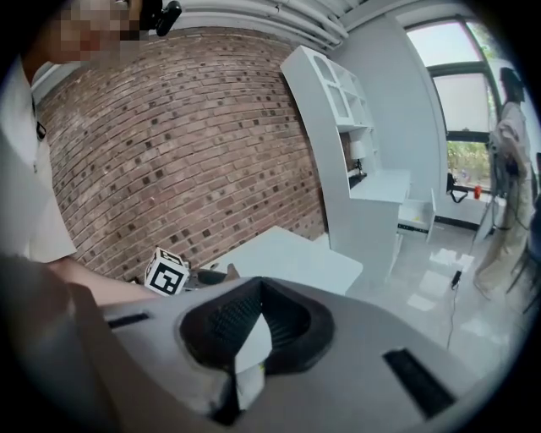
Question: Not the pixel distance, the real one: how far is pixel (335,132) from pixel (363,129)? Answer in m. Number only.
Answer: 0.674

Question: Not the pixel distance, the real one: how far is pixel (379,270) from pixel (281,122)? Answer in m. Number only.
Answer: 1.393

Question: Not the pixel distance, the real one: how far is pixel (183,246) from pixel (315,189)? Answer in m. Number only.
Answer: 1.080

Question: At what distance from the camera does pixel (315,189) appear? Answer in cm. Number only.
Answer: 106.7

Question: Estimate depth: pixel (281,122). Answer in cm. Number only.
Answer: 80.5

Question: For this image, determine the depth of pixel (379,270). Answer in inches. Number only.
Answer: 31.4

